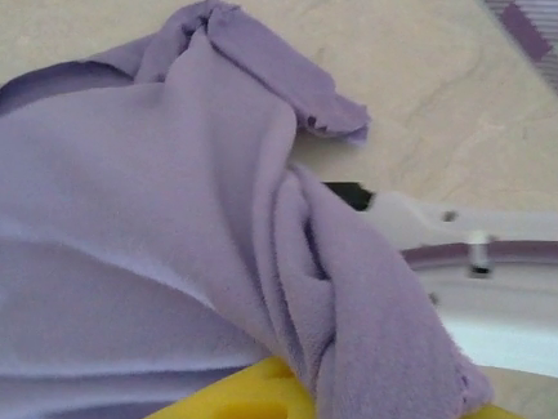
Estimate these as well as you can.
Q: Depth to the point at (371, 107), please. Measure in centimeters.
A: 53.7cm
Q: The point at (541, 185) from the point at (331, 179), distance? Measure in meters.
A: 0.246m
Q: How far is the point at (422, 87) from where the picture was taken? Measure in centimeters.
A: 55.9cm
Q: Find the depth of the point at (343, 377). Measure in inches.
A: 2.8in
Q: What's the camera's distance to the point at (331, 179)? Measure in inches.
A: 19.6in
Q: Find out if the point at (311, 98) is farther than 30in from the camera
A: no
